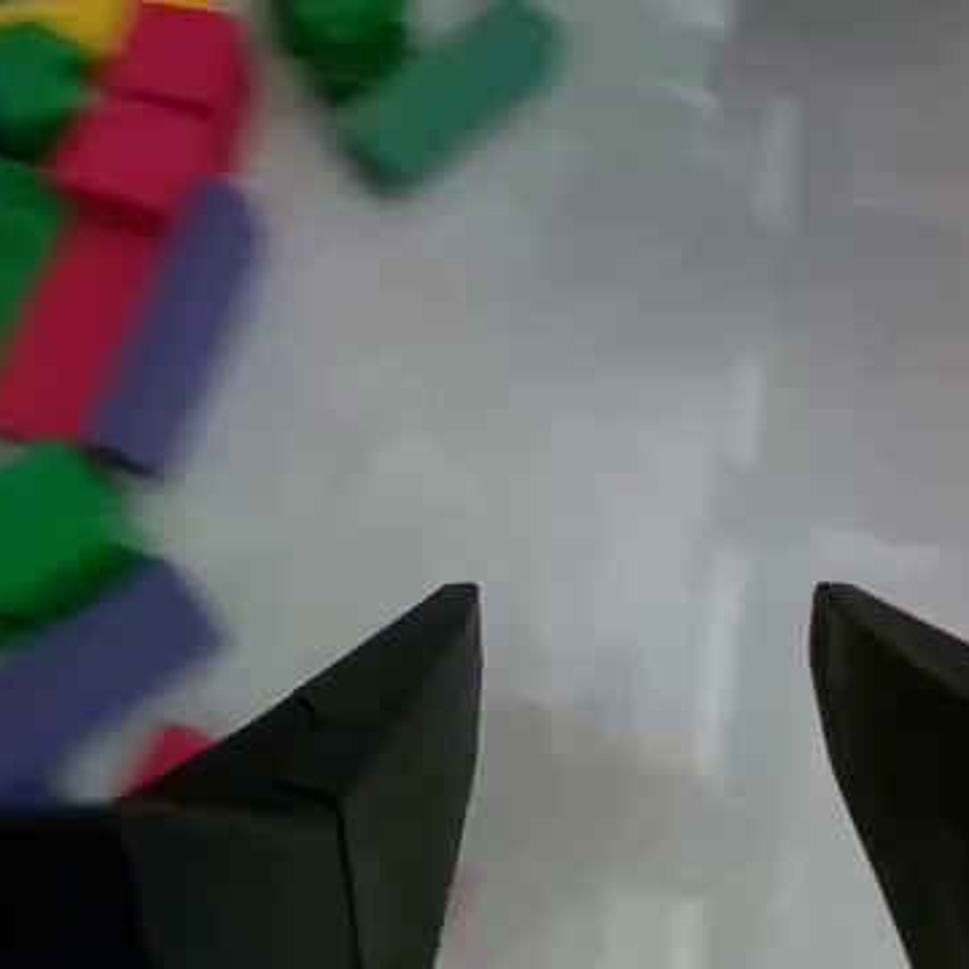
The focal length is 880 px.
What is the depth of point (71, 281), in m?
0.23
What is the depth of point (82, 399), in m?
0.22
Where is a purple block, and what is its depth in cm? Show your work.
Pixel: (95, 663)
Opposite edges: (11, 661), (75, 747)
Apparent size = √((75 - 11)² + (747 - 661)²) = 107 px
Actual size ≈ 2.4 cm
Depth = focal length × actual size / apparent size = 880 × 2.4 / 107 = 19.7 cm
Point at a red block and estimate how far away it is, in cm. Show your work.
Pixel: (82, 318)
Opposite edges: (19, 439), (129, 226)
Apparent size = √((129 - 19)² + (439 - 226)²) = 240 px
Actual size ≈ 6.2 cm
Depth = focal length × actual size / apparent size = 880 × 6.2 / 240 = 22.7 cm
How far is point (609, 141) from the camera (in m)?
0.27
